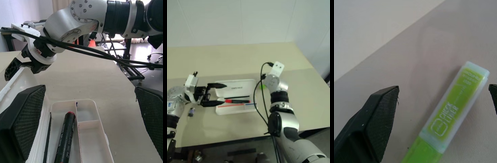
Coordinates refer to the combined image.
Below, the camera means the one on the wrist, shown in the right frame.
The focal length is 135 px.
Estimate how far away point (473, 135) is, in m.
0.120
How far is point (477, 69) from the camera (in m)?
0.118
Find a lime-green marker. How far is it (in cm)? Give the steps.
Location: (454, 119)
Endpoints: (434, 110), (459, 126)
Size in pixels = √((459 − 434)² + (126 − 110)²) = 30 px
Real size ≈ 2.5 cm
Distance = focal length × real size / size in pixels = 135 × 2.5 / 30 = 11.2 cm
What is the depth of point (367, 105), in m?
0.068
